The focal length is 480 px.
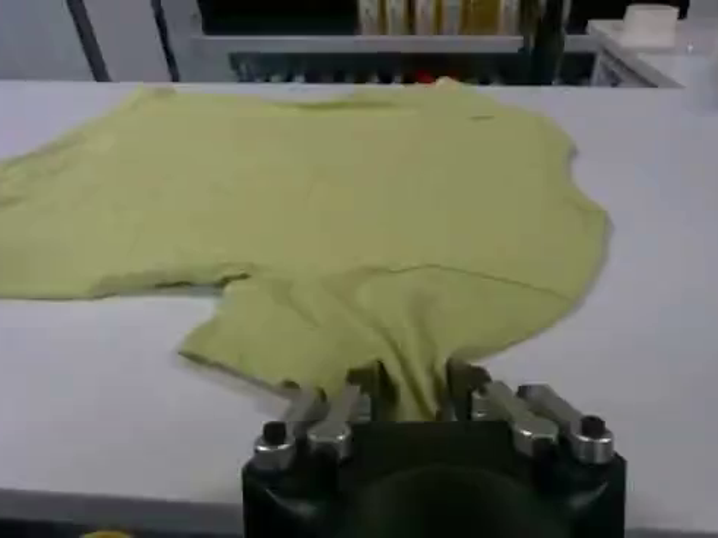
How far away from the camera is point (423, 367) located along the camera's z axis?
0.223m

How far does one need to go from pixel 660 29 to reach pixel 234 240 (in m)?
0.900

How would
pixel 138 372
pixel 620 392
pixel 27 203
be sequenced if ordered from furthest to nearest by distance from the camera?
pixel 27 203, pixel 138 372, pixel 620 392

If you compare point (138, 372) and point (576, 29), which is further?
point (576, 29)

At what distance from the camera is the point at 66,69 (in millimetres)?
2069

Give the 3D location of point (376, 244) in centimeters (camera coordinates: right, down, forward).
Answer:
(1.2, -1.6, 31.8)

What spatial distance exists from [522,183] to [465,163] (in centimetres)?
5.7

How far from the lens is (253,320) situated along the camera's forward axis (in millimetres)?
260

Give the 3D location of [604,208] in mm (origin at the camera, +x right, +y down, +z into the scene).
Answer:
(188, -47, 349)

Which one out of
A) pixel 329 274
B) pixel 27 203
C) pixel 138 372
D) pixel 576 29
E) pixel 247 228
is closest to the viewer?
pixel 138 372

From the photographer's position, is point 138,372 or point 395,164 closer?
point 138,372

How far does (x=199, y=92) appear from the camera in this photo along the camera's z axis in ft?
1.917

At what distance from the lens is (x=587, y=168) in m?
0.399

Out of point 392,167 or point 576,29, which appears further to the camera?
point 576,29

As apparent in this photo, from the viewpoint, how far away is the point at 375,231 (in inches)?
13.06

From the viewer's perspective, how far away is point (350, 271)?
0.961 ft

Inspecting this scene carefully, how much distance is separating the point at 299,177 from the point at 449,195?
4.95 inches

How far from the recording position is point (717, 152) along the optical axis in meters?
0.413

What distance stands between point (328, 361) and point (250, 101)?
0.409 meters

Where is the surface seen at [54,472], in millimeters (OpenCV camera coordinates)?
(-125, 84, 206)

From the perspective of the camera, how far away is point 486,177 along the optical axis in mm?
383

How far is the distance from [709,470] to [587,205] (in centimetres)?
20.3

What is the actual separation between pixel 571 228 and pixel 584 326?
0.091 metres
